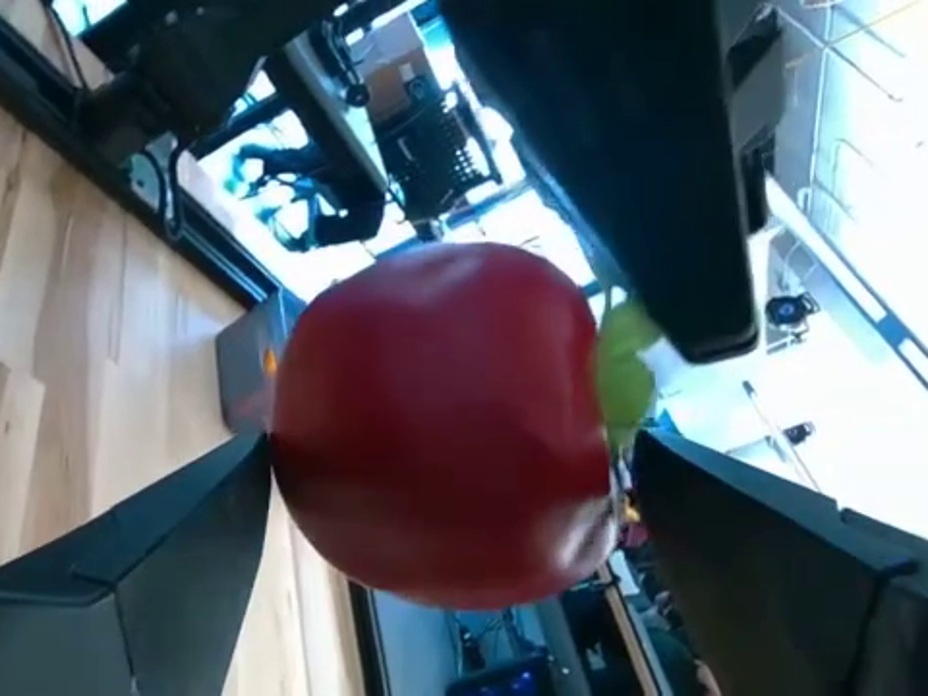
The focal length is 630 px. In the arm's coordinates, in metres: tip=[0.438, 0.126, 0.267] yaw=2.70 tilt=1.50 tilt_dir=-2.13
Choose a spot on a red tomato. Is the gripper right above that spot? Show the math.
Red tomato: pixel (441, 445)
Going straight down, the gripper lands at: (464, 458)
Error right in the image ≈ -0.012 m
Error up in the image ≈ -0.011 m (as if seen from straight overhead; perspective puts the point's pixel above the landing spot)
Image right, in the arm's axes = (cos(yaw), sin(yaw)) = (cos(2.70), sin(2.70)) = (-0.904, 0.427)
Image up, in the arm's axes = (-sin(yaw), cos(yaw)) = (-0.427, -0.904)
Move = error right × image right + error up × image up = -0.012 × (-0.904, 0.427) + (-0.011) × (-0.427, -0.904) = (0.016, 0.005) m
Target = tip + move = (0.438, 0.126) + (0.016, 0.005) = (0.454, 0.131) m
Length of the move = √(0.016² + 0.005²) = 0.017 m
Lined up (within 0.02 m)? 0.017 < 0.02, so yes
